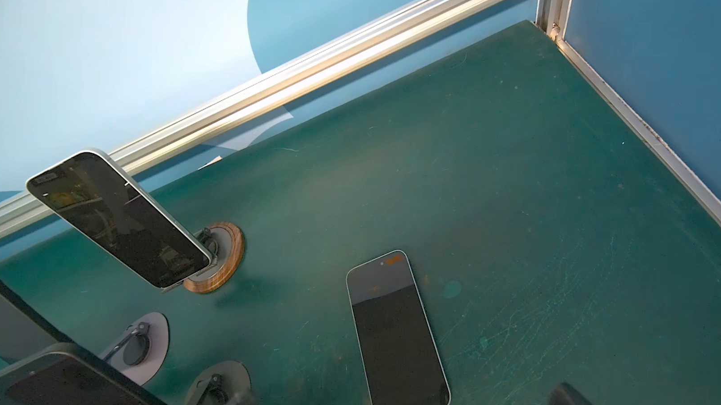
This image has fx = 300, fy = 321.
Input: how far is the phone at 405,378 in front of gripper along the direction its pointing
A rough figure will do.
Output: About 5 in along the axis.
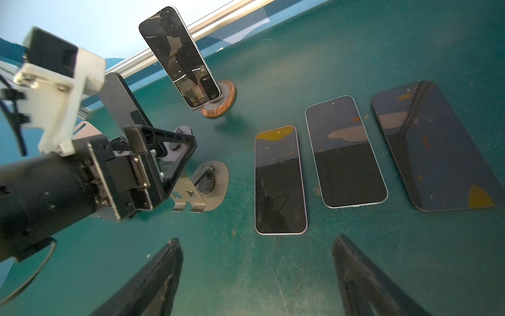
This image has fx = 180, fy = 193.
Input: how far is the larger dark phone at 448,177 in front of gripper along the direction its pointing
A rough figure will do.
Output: About 3 in along the axis.
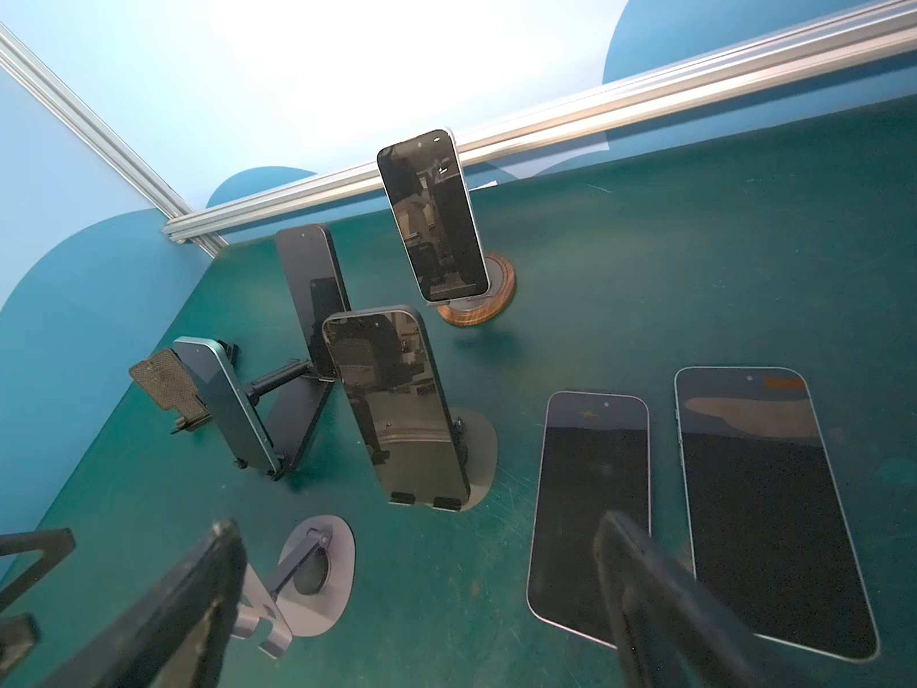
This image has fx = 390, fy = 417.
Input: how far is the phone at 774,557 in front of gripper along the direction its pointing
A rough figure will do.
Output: About 3 in along the axis.
